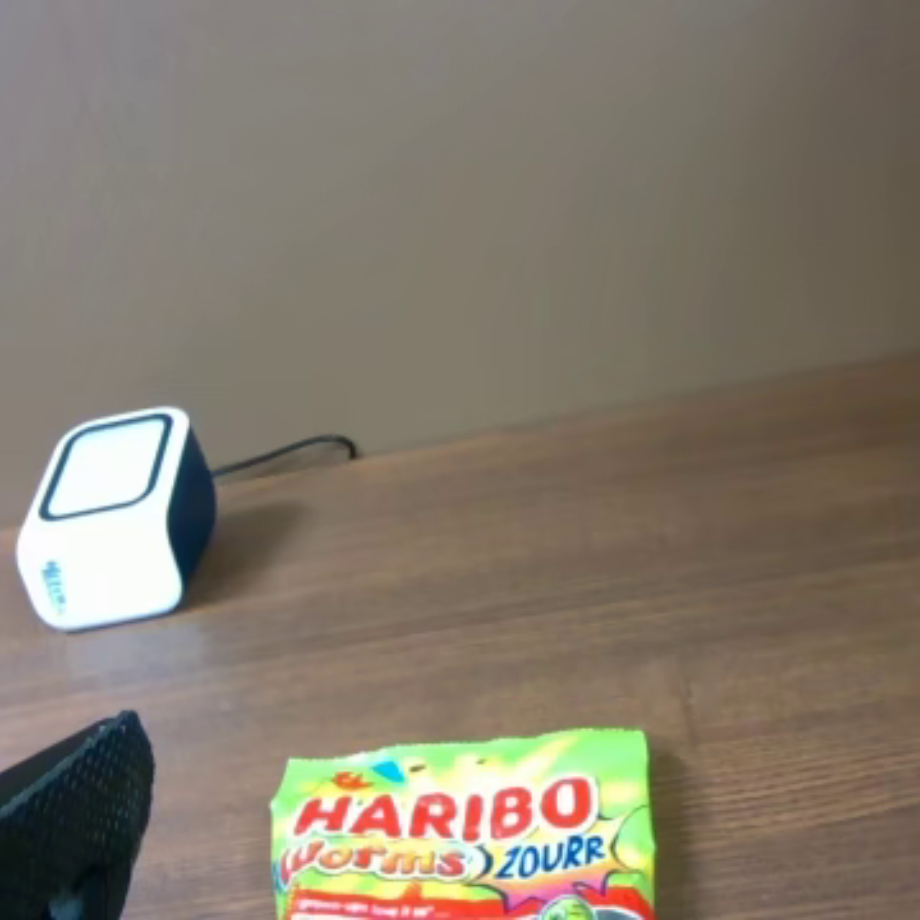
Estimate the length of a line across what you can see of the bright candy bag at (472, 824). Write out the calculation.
Real size ~ 13.0 cm
Edges: (274, 824), (650, 824)
Size in pixels = 650 - 274 = 376 px
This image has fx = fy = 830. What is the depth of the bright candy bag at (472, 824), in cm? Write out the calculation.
Distance from the camera = focal length * real size / size in pixels = 830 * 13.0 / 376 = 28.7 cm
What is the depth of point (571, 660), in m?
0.390
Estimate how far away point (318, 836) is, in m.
0.278
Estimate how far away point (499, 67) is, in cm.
53.2
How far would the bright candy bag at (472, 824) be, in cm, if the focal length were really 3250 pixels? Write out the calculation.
Distance from the camera = focal length * real size / size in pixels = 3250 * 13.0 / 376 = 112.4 cm
